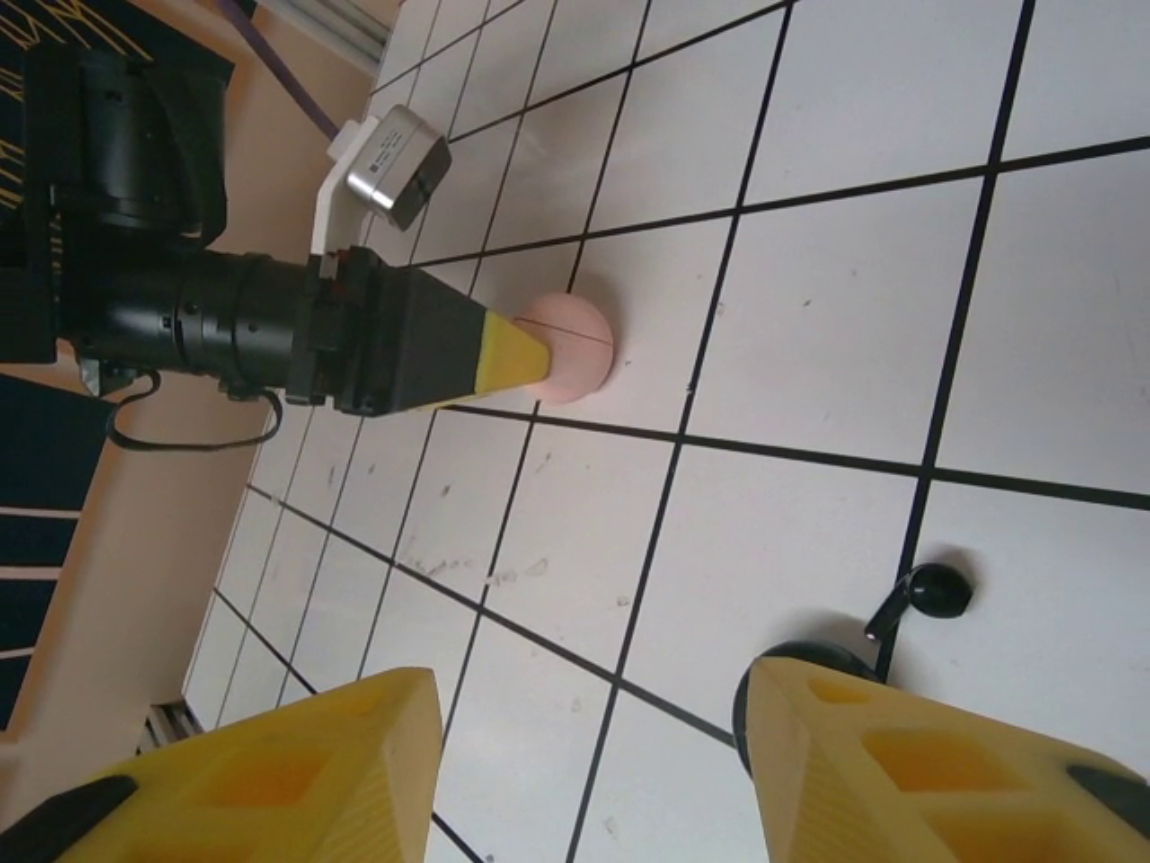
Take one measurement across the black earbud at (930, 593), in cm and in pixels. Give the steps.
Actual size ≈ 2.6 cm
Edges: (878, 610), (967, 582)
Size in the image = √((967 - 878)² + (610 - 582)²) = 93 px
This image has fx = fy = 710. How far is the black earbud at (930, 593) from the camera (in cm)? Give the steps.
Depth = focal length × actual size / size in the image = 710 × 2.6 / 93 = 19.8 cm
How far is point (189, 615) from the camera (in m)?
0.71
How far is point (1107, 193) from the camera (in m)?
0.20
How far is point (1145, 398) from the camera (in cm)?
17.9
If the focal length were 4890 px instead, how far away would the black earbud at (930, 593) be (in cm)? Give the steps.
Depth = focal length × actual size / size in the image = 4890 × 2.6 / 93 = 136.7 cm
